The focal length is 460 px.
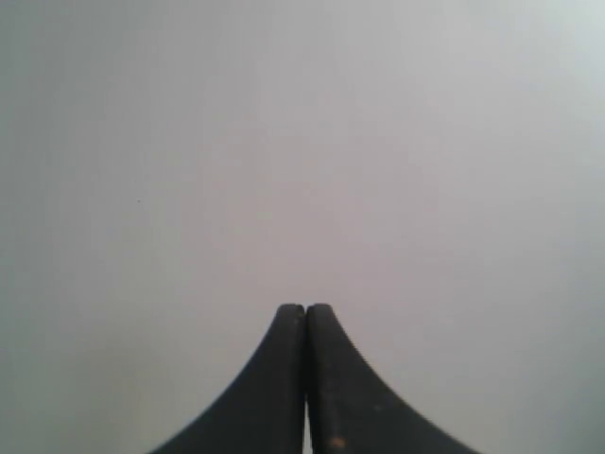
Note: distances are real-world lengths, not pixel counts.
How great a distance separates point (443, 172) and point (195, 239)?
195 mm

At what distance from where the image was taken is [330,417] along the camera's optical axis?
70mm

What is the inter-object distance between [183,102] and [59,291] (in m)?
0.166

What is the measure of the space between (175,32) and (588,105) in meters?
0.322

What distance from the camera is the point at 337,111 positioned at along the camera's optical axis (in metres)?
0.357

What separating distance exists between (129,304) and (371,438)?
0.311 meters

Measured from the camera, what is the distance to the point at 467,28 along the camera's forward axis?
1.193 feet

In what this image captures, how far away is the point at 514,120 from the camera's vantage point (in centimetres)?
36.1

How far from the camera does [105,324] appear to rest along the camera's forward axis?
341 mm

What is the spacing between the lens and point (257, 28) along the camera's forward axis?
1.178 ft

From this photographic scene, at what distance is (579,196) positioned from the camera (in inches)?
14.10

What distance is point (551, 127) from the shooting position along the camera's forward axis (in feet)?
1.184

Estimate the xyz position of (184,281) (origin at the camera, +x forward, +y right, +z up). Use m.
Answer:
(0.345, -0.086, -0.054)

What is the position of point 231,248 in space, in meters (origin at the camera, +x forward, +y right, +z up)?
(0.347, -0.052, -0.030)

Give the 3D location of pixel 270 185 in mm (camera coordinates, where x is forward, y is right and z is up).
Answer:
(351, -23, 17)

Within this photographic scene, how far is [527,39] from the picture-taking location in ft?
1.196

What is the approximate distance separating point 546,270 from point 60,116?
0.381 meters

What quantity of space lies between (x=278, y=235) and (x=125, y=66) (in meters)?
0.171
